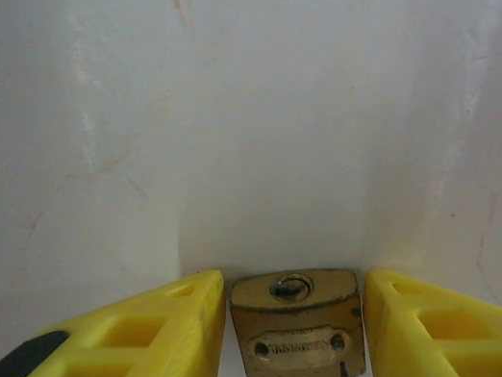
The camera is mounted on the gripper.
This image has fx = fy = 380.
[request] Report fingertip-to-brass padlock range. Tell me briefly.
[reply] roughly 1.2 cm
